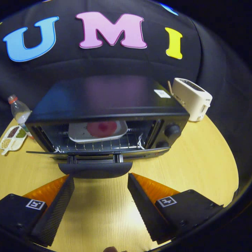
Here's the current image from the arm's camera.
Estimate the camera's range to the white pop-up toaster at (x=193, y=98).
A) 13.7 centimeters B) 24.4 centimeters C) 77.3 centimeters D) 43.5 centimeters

D

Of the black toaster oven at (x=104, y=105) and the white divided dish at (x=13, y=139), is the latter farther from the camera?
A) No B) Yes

B

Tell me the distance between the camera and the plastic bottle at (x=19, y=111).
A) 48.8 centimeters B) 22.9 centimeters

B

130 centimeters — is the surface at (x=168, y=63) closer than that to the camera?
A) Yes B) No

A

